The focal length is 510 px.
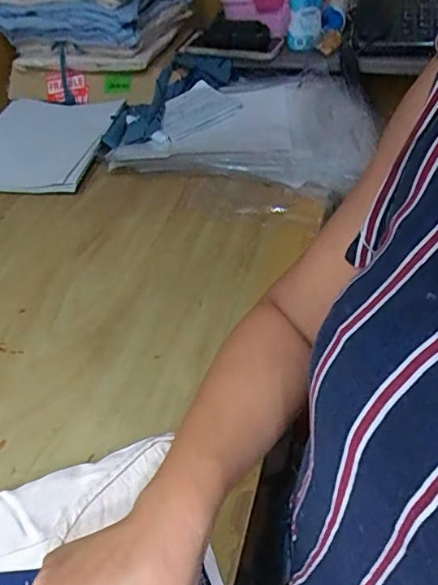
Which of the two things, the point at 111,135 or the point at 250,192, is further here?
the point at 111,135

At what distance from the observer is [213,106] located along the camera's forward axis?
0.84 metres

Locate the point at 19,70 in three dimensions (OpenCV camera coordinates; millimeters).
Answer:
(-358, -397, 907)

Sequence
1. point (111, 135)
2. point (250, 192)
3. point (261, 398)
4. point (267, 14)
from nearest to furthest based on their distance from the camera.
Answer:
point (261, 398)
point (250, 192)
point (111, 135)
point (267, 14)

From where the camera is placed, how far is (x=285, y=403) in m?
0.33

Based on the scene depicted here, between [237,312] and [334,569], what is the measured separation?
293 millimetres

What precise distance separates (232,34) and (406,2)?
27.6cm

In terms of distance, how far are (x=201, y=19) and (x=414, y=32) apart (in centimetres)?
38.4

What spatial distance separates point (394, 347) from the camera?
218mm

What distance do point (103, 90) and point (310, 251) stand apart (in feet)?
2.26

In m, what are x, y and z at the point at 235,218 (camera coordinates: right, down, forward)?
(0.020, -0.094, 0.666)

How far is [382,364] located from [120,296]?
0.39 meters

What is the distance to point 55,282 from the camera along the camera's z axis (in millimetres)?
580

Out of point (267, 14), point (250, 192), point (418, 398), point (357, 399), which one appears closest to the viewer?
point (418, 398)

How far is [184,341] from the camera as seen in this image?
514mm

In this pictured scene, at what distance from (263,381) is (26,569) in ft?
0.65

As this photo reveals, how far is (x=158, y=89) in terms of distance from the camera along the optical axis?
0.86 m

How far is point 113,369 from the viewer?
48.4cm

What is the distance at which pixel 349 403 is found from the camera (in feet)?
0.76

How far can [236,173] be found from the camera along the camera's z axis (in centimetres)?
71.2

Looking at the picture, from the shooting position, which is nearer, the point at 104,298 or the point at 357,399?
the point at 357,399

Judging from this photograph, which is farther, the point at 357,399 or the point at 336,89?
the point at 336,89

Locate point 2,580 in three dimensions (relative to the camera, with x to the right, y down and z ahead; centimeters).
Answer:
(-14.0, 18.6, 31.3)
